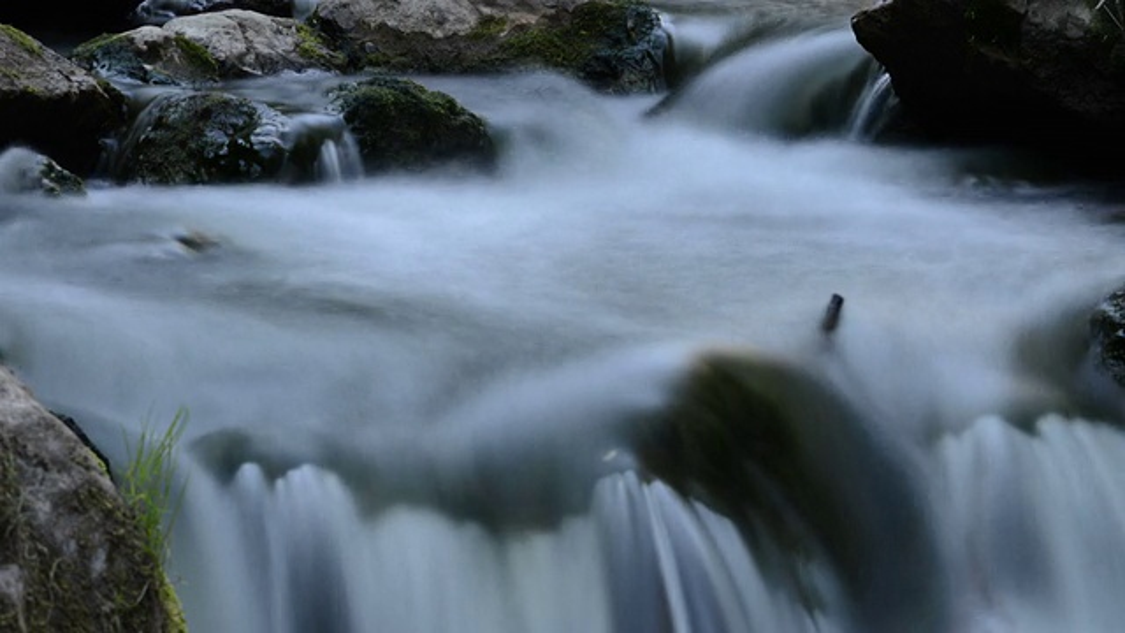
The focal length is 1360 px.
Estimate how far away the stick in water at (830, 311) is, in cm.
460.2
